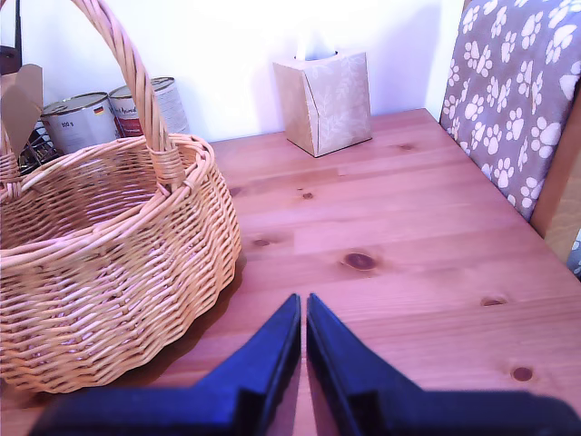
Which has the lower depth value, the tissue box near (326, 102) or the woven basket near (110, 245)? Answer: The woven basket, I think.
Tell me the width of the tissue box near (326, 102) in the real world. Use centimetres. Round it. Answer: Looks like 14 centimetres.
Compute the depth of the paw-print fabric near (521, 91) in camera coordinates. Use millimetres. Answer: 401 millimetres, roughly.
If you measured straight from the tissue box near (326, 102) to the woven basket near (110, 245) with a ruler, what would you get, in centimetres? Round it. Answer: They're about 39 centimetres apart.
